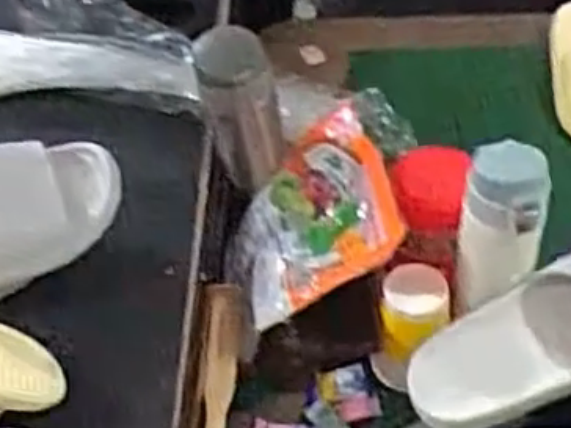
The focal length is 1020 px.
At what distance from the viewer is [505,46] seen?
1.147 m

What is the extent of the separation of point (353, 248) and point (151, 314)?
6.65 inches

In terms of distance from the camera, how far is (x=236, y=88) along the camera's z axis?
0.859 m

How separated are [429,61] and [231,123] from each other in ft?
1.072

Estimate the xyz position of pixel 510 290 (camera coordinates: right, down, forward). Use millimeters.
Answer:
(178, 61, 799)

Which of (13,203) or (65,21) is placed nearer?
(13,203)

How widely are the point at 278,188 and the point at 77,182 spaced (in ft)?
0.558

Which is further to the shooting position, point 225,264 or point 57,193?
point 225,264

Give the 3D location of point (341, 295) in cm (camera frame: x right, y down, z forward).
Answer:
(4.6, 6.7, 83.5)

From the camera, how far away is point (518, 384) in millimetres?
772

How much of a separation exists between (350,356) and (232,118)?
242mm

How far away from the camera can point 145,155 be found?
3.224ft

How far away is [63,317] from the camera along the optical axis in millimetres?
821

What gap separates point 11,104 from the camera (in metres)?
0.978

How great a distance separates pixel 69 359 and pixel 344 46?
58.6 cm

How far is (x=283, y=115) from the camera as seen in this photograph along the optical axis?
1.012 meters

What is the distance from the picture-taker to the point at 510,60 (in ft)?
3.707

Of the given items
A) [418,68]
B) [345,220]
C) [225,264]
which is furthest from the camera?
[418,68]

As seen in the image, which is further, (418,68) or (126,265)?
(418,68)

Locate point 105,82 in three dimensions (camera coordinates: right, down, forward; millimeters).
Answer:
(-171, -126, 989)

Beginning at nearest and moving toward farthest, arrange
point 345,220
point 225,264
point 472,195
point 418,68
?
point 472,195, point 345,220, point 225,264, point 418,68

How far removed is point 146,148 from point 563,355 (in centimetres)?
44.2

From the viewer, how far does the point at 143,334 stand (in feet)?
2.692
